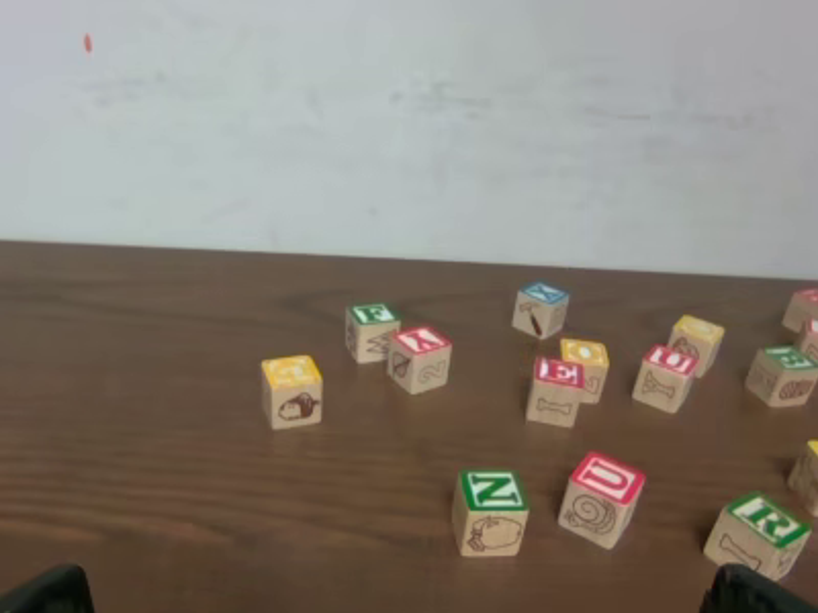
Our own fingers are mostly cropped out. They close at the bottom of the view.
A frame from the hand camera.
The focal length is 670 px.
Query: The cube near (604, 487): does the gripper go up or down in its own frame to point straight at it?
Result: down
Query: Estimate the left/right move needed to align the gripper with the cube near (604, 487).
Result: right: 0.102 metres
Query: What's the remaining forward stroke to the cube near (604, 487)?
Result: about 0.192 metres
